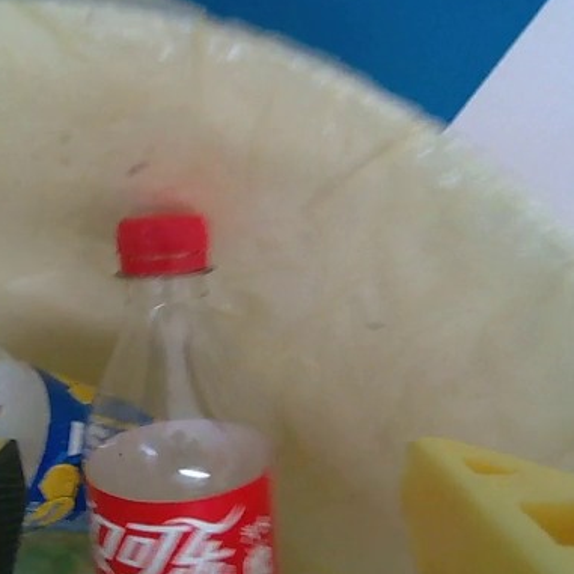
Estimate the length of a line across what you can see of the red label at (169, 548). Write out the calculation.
Real size ~ 5.6 cm
Edge pixels: (94, 554), (274, 541)
Size in pixels = sqrt((274 - 94)**2 + (554 - 541)**2) = 180 px
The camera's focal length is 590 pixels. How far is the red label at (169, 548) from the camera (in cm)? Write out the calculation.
Distance = focal length * real size / size in pixels = 590 * 5.6 / 180 = 18.4 cm
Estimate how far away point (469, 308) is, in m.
0.162
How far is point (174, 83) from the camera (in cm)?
16.0
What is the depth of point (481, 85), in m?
0.372
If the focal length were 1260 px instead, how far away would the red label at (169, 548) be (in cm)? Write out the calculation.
Distance = focal length * real size / size in pixels = 1260 * 5.6 / 180 = 39.2 cm
